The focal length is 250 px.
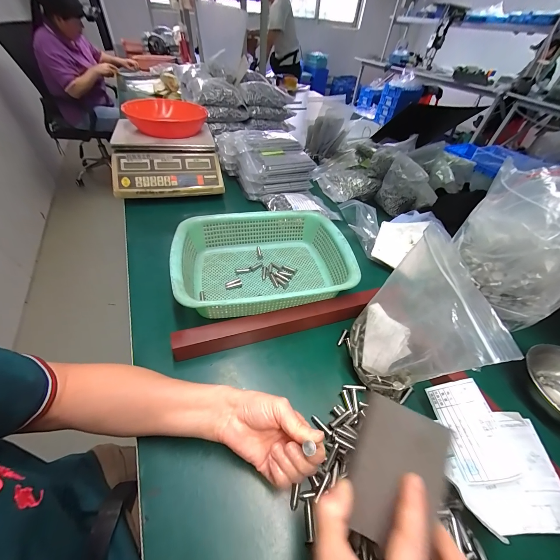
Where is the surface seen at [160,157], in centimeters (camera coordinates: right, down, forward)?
(-29.8, -30.6, 61.2)

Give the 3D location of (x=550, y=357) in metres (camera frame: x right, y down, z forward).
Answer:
(0.405, 0.116, 0.368)

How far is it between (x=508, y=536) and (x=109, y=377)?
0.46 metres

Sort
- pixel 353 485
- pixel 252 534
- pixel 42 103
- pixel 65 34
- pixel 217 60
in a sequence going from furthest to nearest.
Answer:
pixel 42 103 > pixel 65 34 > pixel 217 60 > pixel 252 534 > pixel 353 485

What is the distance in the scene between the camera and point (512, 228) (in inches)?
11.87

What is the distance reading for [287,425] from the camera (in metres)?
0.24

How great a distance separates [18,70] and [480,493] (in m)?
2.25

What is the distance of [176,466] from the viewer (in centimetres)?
26.8

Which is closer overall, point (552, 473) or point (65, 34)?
point (552, 473)

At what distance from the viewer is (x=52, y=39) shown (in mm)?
1209

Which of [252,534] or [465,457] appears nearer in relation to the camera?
[252,534]

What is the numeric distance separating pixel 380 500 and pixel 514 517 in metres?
0.21

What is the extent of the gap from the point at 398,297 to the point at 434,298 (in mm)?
56

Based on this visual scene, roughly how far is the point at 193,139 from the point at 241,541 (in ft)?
2.51

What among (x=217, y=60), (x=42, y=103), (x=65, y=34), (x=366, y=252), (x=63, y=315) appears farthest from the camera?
(x=63, y=315)

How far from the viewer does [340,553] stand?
0.17 meters

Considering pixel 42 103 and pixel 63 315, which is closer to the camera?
pixel 42 103

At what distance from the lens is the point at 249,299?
0.35m

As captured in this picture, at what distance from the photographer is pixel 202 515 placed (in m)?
0.25

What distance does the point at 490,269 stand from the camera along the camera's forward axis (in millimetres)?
318

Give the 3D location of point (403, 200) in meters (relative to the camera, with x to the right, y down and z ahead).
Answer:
(0.333, -0.215, 0.664)

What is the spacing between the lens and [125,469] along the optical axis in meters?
0.38

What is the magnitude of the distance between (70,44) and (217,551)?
2.05 metres
